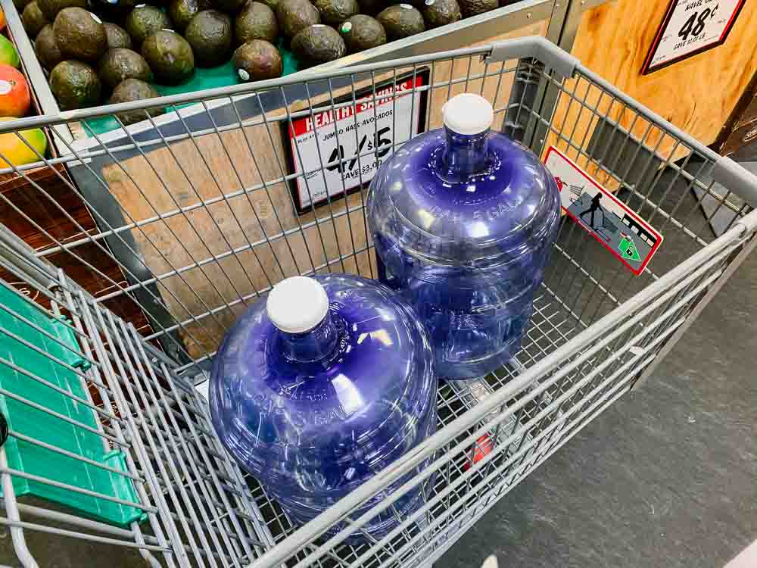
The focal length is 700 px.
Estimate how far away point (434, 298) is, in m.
1.067
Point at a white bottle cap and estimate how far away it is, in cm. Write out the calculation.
Position in the image: (297, 304)
Edges: (268, 313), (327, 295)
Size in the image = sqrt((327 - 268)**2 + (313 - 295)**2) = 62 px
Actual size ~ 6.3 cm
Distance = focal length * actual size / size in the image = 700 * 6.3 / 62 = 71.1 cm
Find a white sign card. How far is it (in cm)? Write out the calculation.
Position in the image: (353, 138)
Edges: (294, 185), (427, 79)
Size in the image = sqrt((427 - 294)**2 + (185 - 79)**2) = 170 px
Actual size ~ 26.3 cm
Distance = focal length * actual size / size in the image = 700 * 26.3 / 170 = 108.3 cm
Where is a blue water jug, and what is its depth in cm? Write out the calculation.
Position in the image: (465, 236)
Edges: (456, 98), (476, 375)
Size in the image = sqrt((476 - 456)**2 + (375 - 98)**2) = 278 px
Actual size ~ 38.3 cm
Distance = focal length * actual size / size in the image = 700 * 38.3 / 278 = 96.4 cm
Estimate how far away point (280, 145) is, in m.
1.092
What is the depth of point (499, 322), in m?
1.122
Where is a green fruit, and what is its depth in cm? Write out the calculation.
Position in the image: (210, 38)
Edges: (210, 10), (210, 67)
Size in the image = 67 - 10 = 57 px
Actual size ~ 9.8 cm
Distance = focal length * actual size / size in the image = 700 * 9.8 / 57 = 120.4 cm
